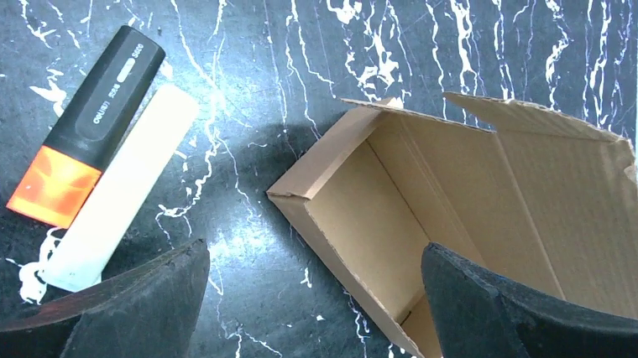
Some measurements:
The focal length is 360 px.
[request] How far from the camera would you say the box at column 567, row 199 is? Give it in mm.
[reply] 136 millimeters
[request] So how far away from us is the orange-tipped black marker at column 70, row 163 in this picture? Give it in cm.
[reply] 17.1 centimeters
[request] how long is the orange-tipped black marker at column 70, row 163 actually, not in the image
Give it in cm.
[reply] 10.4 centimeters
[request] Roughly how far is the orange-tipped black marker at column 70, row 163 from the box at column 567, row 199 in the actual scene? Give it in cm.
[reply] 21.6 centimeters
